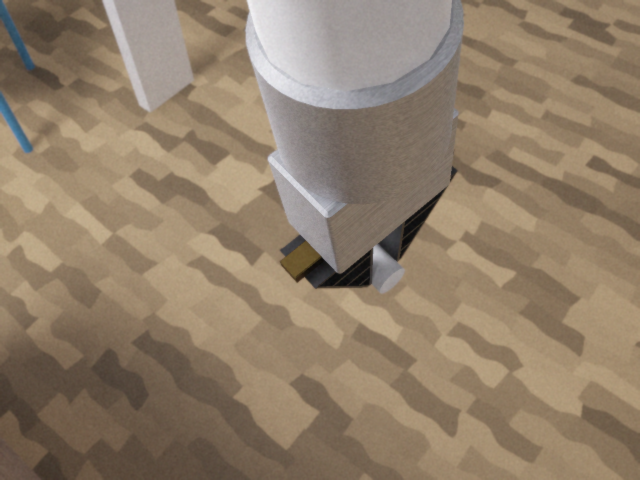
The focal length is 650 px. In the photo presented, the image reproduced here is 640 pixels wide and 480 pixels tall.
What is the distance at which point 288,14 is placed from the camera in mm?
151

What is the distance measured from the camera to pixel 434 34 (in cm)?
16.6

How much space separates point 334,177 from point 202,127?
5.839 feet

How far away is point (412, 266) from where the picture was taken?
1.610 meters

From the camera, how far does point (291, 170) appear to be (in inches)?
8.65

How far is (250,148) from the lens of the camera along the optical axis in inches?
73.36

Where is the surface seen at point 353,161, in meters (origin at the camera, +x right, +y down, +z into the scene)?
(0.010, -0.023, 0.194)

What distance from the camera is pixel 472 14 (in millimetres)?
2185

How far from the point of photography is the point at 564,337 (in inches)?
58.39

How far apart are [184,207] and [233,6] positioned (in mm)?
893

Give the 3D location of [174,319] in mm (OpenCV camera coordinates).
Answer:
(-347, 190, 1548)

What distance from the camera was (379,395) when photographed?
1.419 m

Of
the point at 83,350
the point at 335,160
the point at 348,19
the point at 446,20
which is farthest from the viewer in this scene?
the point at 83,350

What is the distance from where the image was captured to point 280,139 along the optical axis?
0.677ft

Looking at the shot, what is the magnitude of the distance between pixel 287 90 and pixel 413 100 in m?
0.034

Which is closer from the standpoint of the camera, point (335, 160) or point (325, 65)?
point (325, 65)

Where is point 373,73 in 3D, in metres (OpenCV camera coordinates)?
(0.014, -0.042, 0.165)

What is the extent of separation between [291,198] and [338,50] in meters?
0.094

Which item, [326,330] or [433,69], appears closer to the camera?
[433,69]

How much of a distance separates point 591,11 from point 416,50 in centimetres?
230.7

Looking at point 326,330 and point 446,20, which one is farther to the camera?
point 326,330

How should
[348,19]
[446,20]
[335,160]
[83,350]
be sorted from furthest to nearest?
1. [83,350]
2. [335,160]
3. [446,20]
4. [348,19]

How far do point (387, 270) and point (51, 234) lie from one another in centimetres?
157.2
